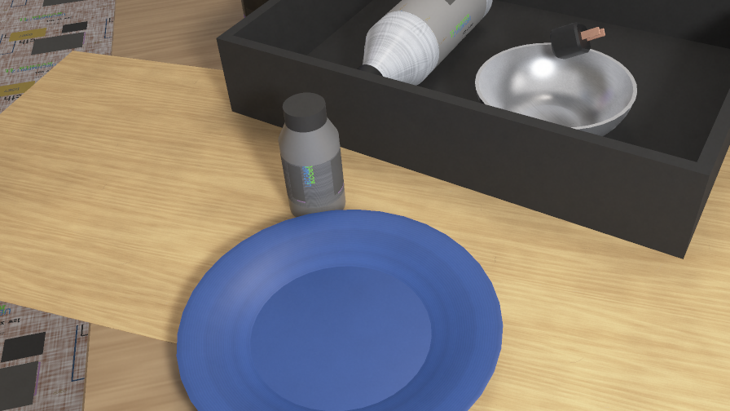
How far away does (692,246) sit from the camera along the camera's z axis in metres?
0.530

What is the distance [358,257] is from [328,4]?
32.7 cm

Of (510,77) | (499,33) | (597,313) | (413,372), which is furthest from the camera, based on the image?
(499,33)

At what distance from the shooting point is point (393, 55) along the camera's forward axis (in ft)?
2.118

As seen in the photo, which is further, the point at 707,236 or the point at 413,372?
the point at 707,236

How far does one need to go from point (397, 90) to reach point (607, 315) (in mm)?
220

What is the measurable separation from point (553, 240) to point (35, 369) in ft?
3.609

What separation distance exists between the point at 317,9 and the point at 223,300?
0.352 m

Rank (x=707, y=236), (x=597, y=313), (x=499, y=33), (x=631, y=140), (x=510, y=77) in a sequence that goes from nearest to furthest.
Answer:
(x=597, y=313), (x=707, y=236), (x=631, y=140), (x=510, y=77), (x=499, y=33)

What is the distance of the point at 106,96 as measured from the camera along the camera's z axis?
0.722 meters

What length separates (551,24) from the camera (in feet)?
2.510

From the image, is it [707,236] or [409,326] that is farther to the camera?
[707,236]

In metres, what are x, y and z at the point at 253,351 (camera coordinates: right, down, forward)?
(-0.071, 0.093, 0.481)

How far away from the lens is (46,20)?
2.328m

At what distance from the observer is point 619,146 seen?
499 millimetres

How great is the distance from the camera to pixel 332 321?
0.495 m

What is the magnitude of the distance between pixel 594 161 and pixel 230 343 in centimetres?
26.9

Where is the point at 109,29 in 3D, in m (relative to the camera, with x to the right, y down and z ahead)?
(-0.763, -0.525, 2.259)

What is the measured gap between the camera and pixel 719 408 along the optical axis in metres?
0.435

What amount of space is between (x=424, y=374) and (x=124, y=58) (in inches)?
19.45

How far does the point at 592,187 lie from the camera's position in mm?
526

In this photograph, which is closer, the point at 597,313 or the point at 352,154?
the point at 597,313

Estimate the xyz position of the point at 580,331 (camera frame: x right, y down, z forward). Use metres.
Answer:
(0.137, 0.080, 0.481)
